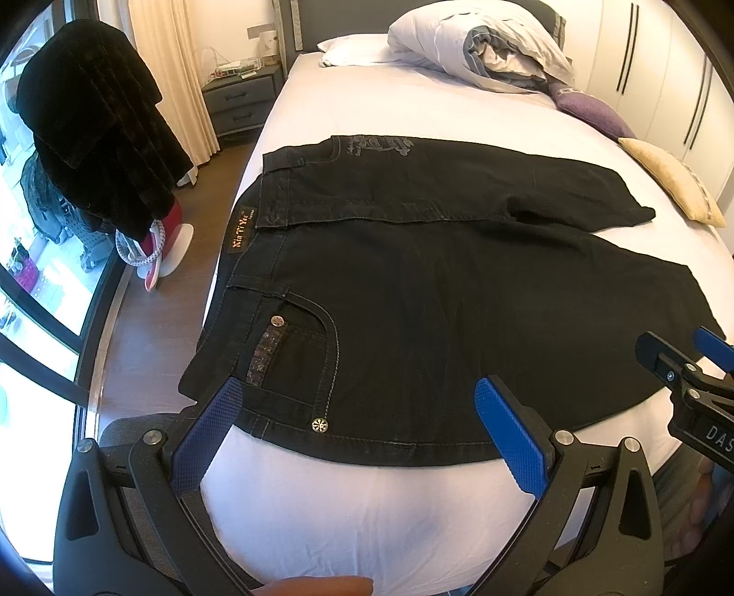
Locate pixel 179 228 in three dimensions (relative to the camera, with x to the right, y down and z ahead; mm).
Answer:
(-667, -256, 874)

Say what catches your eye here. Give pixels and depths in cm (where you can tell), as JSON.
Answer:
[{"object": "dark coat", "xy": [97, 129]}, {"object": "white bed", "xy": [367, 514], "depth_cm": 14.1}, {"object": "nightstand", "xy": [241, 101], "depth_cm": 110.0}]

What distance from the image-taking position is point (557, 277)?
0.220m

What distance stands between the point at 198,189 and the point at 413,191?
1.209 meters

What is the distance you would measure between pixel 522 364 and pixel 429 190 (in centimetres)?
19.5

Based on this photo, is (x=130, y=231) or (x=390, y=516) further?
(x=130, y=231)

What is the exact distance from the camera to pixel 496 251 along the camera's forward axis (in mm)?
233

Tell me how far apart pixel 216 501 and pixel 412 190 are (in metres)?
0.326

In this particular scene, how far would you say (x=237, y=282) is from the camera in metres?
0.215

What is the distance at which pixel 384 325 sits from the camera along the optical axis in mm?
198

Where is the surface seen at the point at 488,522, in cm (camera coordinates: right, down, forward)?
(8.7, 15.2, 13.1)

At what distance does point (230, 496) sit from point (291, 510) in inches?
1.68

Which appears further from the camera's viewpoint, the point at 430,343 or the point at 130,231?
the point at 130,231

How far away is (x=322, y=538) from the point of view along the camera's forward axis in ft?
0.429

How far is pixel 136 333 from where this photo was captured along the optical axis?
0.718 metres

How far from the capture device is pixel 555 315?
200 mm

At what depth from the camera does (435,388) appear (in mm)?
176

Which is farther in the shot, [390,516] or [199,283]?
[199,283]
